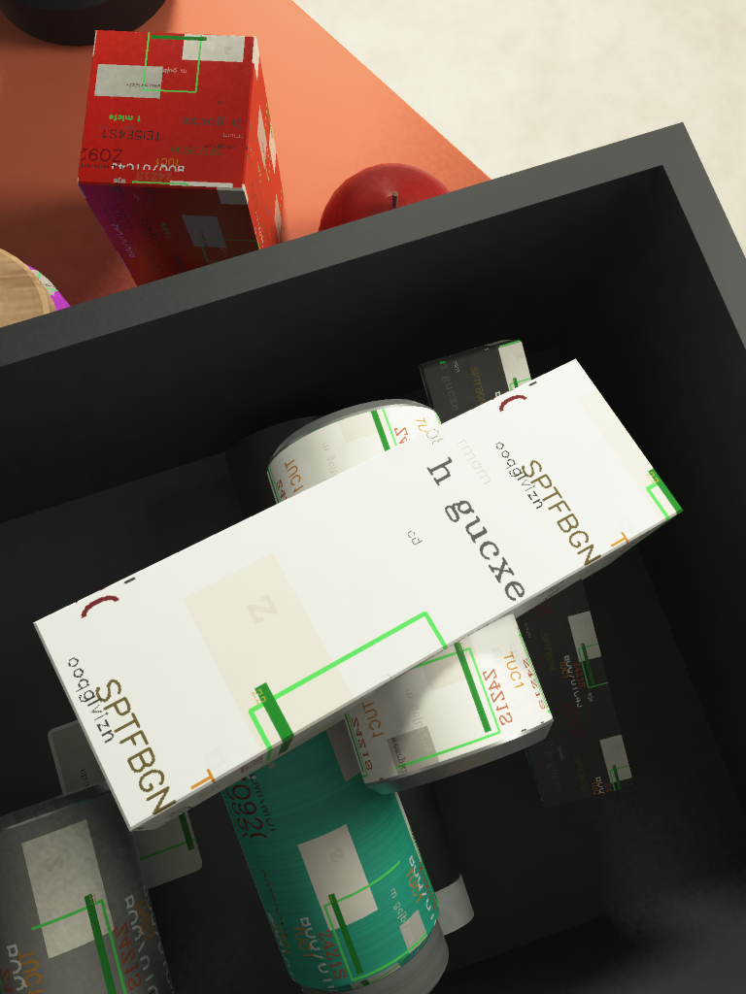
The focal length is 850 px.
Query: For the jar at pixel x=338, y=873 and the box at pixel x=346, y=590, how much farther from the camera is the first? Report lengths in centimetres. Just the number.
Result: 4.6
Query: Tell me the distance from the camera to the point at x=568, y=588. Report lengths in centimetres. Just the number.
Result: 32.5
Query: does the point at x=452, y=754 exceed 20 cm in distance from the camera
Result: yes
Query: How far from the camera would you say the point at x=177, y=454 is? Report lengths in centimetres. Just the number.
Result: 42.3
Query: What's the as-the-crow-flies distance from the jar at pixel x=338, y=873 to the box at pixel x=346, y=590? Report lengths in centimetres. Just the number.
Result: 11.6
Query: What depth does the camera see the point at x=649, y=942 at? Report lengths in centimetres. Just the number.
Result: 35.4
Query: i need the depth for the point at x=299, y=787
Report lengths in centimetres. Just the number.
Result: 30.3
